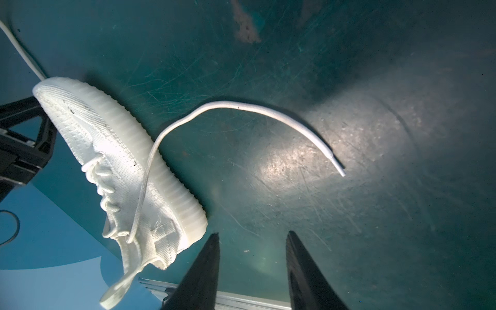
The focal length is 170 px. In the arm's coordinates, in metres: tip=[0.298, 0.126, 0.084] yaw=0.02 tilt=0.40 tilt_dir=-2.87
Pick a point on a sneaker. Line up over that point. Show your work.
Sneaker: pixel (112, 150)
Spot straight below the gripper: (280, 159)
Gap right in the image ≈ -0.173 m
Gap up in the image ≈ -0.015 m (measured in the arm's xy plane; from this camera angle, the point appears above the landing spot)
Image right, in the arm's axes = (cos(yaw), sin(yaw)) = (cos(0.02), sin(0.02)) = (1.000, 0.020)
Image up, in the arm's axes = (-sin(yaw), cos(yaw)) = (-0.020, 1.000)
Move = gap right * image right + gap up * image up = -0.173 * (1.000, 0.020) + (-0.015) * (-0.020, 1.000) = (-0.173, -0.018) m
Target = tip + move = (0.298, 0.126) + (-0.173, -0.018) = (0.125, 0.108) m
Distance to move = sqrt((-0.173)^2 + (-0.018)^2) = 0.174 m
Lined up before moving (within 0.02 m)? 0.174 >= 0.02, so no
